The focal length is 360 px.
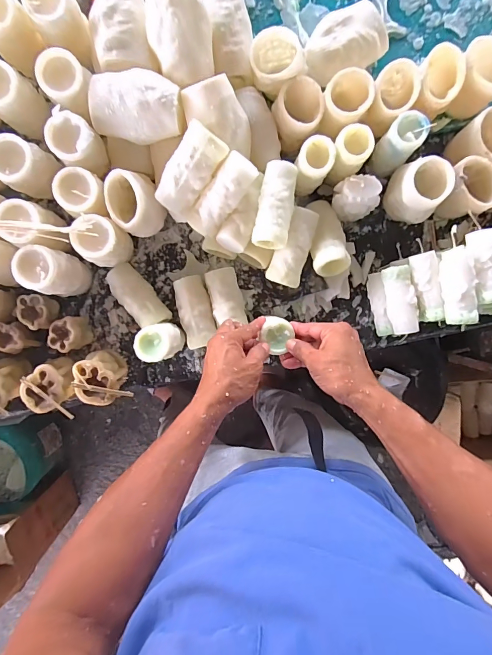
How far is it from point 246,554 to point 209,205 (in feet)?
1.346

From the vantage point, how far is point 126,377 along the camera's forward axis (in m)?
0.597

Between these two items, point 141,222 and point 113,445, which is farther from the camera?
point 113,445

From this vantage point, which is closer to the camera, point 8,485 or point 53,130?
point 53,130

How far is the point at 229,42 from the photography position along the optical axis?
0.493m

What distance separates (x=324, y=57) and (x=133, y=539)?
65.2 centimetres

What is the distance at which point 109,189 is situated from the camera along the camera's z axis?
0.488 metres

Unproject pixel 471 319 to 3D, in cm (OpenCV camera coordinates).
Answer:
(31.2, -1.1, 50.0)

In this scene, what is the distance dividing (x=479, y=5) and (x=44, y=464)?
1441 mm

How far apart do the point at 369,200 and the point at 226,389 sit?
0.332 m

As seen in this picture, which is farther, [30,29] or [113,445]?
[113,445]

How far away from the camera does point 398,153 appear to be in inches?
19.82

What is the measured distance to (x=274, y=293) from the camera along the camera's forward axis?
0.591m

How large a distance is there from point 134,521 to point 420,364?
0.859 m

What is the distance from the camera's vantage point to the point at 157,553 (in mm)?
349

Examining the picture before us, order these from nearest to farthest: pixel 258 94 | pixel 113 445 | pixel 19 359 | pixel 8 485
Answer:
pixel 258 94 → pixel 19 359 → pixel 8 485 → pixel 113 445

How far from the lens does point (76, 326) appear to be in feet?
1.782

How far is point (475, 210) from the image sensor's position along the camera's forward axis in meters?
0.523

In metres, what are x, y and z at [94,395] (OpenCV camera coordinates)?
(-0.220, 0.099, 0.525)

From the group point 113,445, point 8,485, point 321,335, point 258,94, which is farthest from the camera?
point 113,445

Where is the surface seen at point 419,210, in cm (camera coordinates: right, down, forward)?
(24.6, -16.6, 51.2)

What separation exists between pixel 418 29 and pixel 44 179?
24.10 inches

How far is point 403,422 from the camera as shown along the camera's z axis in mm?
397
